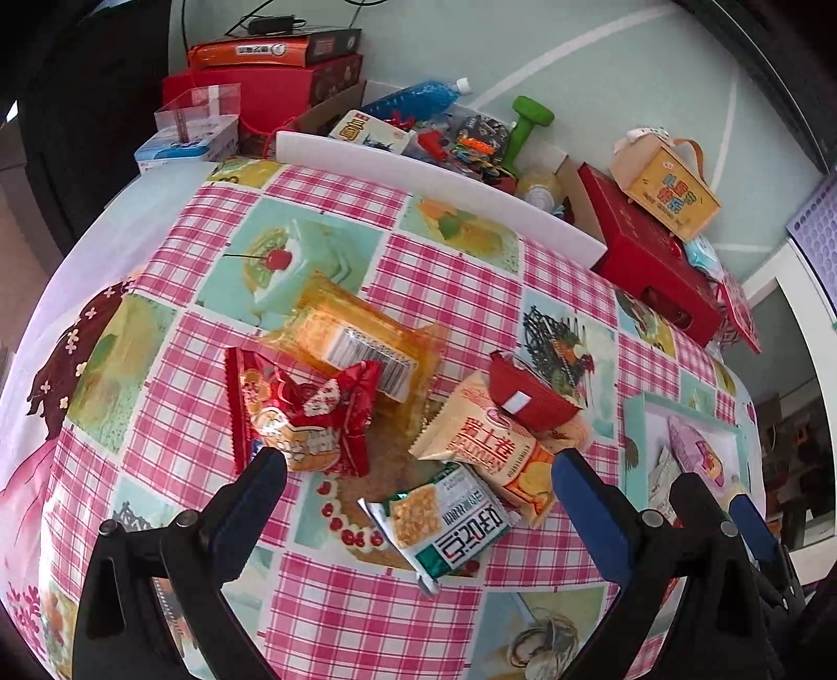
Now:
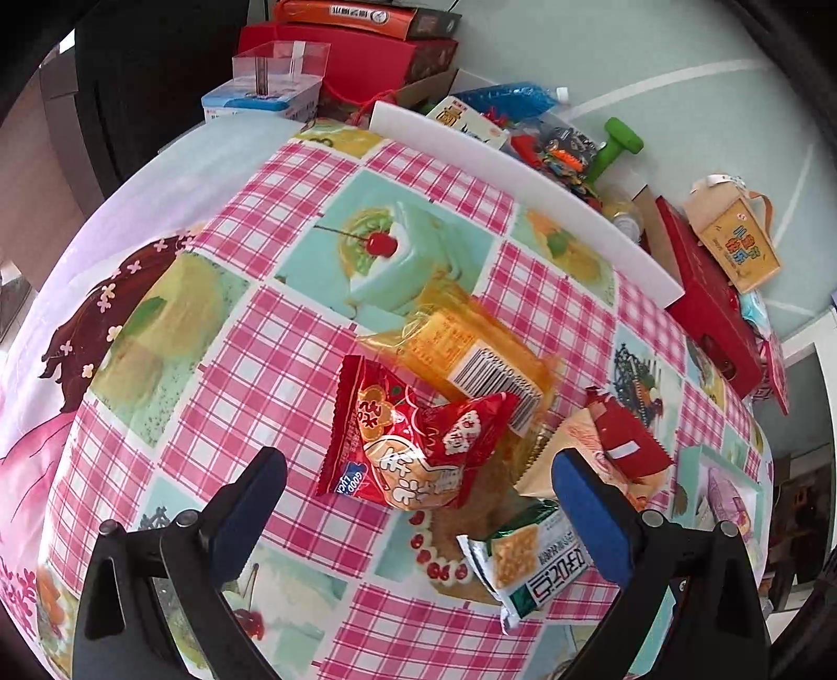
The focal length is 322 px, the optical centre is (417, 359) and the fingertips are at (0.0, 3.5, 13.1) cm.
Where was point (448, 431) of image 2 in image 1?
[309, 397]
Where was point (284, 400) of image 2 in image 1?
[208, 400]
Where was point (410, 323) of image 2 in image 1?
[288, 318]
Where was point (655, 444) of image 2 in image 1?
[552, 393]
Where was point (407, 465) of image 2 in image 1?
[279, 429]
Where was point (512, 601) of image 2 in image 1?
[419, 561]
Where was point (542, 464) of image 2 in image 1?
[438, 429]
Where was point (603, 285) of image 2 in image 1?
[504, 255]
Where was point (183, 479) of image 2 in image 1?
[140, 475]
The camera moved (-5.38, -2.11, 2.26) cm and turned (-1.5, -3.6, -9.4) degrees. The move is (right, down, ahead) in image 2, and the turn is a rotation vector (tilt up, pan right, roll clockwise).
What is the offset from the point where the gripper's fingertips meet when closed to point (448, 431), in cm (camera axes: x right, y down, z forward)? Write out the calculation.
In image 1: (309, 397)
Lens distortion: small
Corrected for the turn = (309, 397) rotated by (1.5, 3.6, 9.4) degrees = (327, 372)
Parallax in x = 327 − 448 = -121 px
Pixels from centre = 327 − 417 = -90 px
Depth = (focal length × move right − pixels from centre × move ahead) / parallax = (322 × (-5.38) − (-90) × 2.26) / (-121) = (-1732.36 − (-203.4)) / (-121) = -1528.96 / (-121) = 12.6 cm
Right of the camera = (x − centre x) × depth / focal length = (448 − 417) × 12.6 / 322 = 1.2 cm
Down from the camera = (y − centre y) × depth / focal length = (431 − 359) × 12.6 / 322 = 2.8 cm
From the fingertips = (right, down, depth) − fingertips = (1.2, 2.8, 12.6) − (0.0, 3.5, 13.1) = (1.2, -0.7, -0.5) cm
Would closing now pinch that exact spot? yes
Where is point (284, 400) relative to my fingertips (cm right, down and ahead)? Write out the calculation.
In image 1: (208, 400)
Lens distortion: too large to triangulate
Estimated depth ≈ 15.6 cm
Right of the camera ≈ -6.9 cm
Down from the camera ≈ 2.1 cm
From the fingertips = (right, down, depth) − fingertips = (-6.9, 2.1, 15.6) − (0.0, 3.5, 13.1) = (-6.9, -1.4, 2.5) cm
Would closing now pinch that exact spot? no
